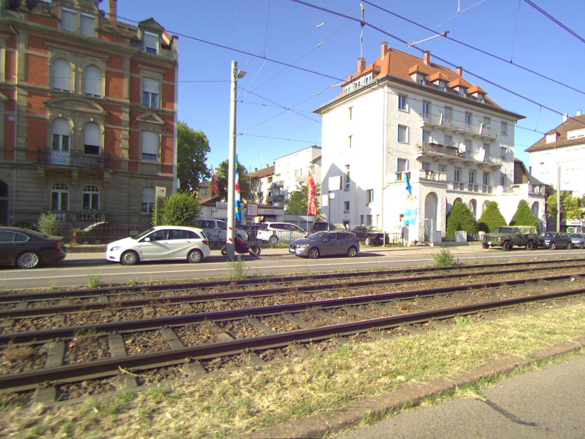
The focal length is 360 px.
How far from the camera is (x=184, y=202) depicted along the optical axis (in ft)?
68.2

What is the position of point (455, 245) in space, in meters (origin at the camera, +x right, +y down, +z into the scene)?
(13.57, 2.09, 29.64)

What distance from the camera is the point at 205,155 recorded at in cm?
6391

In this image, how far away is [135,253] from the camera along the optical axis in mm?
15418

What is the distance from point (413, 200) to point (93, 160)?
23.5 meters

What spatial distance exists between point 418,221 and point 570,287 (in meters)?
25.4

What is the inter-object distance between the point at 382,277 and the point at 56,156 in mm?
22598

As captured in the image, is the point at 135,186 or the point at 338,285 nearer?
the point at 338,285

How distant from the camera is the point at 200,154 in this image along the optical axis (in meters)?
62.9

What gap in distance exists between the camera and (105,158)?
23.9m

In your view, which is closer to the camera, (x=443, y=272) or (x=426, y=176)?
(x=443, y=272)

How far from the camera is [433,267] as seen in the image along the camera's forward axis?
12695mm

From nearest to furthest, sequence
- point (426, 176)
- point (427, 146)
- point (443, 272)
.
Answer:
1. point (443, 272)
2. point (426, 176)
3. point (427, 146)

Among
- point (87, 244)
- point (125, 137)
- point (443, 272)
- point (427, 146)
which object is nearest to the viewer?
point (443, 272)

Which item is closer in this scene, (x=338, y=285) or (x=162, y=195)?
(x=338, y=285)

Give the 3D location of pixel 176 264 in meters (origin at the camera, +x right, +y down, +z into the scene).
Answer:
(-4.71, 1.75, 14.67)

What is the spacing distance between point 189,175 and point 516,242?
1896 inches

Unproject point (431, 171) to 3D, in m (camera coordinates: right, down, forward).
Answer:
(14.17, -4.73, 36.30)

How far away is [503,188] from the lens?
47.2 meters

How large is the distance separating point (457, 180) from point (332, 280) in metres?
38.2

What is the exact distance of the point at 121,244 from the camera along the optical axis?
1513cm

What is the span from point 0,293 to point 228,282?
4664mm

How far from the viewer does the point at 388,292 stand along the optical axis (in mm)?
7608
